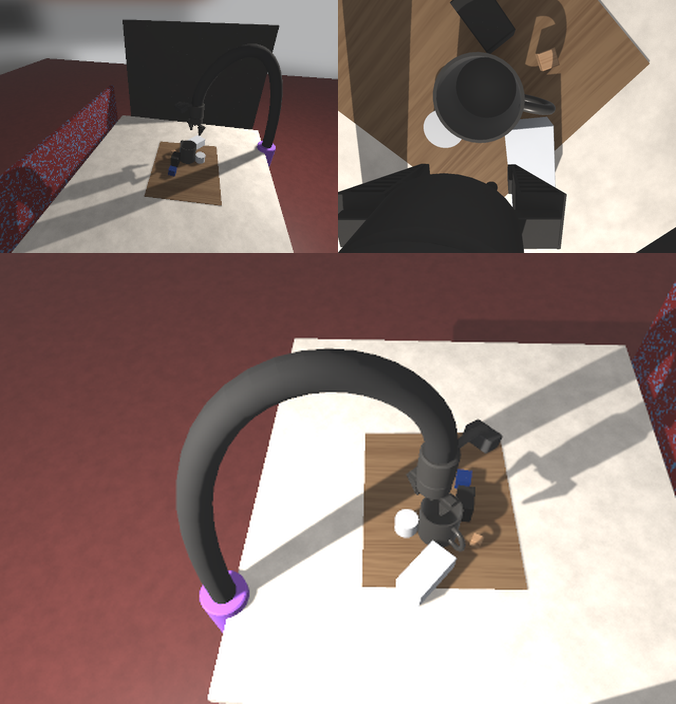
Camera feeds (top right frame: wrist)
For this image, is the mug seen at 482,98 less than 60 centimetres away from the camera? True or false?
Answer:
True.
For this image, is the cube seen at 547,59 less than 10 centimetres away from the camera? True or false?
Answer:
False.
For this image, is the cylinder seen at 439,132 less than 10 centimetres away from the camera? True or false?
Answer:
False.
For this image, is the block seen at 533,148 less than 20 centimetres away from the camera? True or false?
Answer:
False.
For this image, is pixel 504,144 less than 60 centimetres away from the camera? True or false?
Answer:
True.
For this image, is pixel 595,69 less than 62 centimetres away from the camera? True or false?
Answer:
True.
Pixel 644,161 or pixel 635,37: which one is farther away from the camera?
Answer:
pixel 644,161
